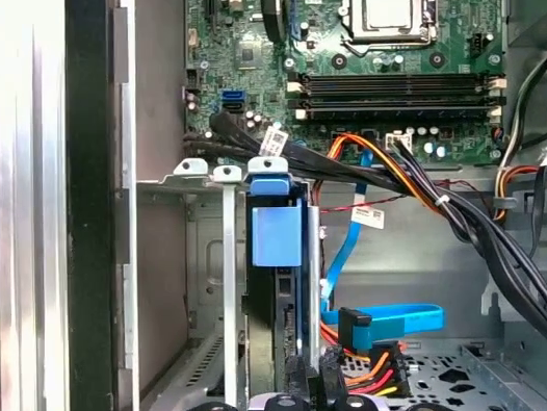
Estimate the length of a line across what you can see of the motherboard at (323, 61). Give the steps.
Actual size ~ 24.1 cm
Edge pixels: (187, 61), (502, 61)
Apparent size = 502 - 187 = 315 px
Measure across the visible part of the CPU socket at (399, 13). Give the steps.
Actual size ~ 7.2 cm
Edge pixels: (341, 17), (436, 11)
Apparent size = sqrt((436 - 341)**2 + (17 - 11)**2) = 95 px
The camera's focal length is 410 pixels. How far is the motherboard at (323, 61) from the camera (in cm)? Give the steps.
Depth = focal length * actual size / apparent size = 410 * 24.1 / 315 = 31.4 cm
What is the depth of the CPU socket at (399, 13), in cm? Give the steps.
Depth = focal length * actual size / apparent size = 410 * 7.2 / 95 = 31.1 cm
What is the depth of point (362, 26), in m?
0.311
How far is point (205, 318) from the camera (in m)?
0.336
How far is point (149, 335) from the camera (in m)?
0.238
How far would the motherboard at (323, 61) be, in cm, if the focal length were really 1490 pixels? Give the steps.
Depth = focal length * actual size / apparent size = 1490 * 24.1 / 315 = 114.0 cm
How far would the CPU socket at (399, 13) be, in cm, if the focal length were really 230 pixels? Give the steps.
Depth = focal length * actual size / apparent size = 230 * 7.2 / 95 = 17.4 cm
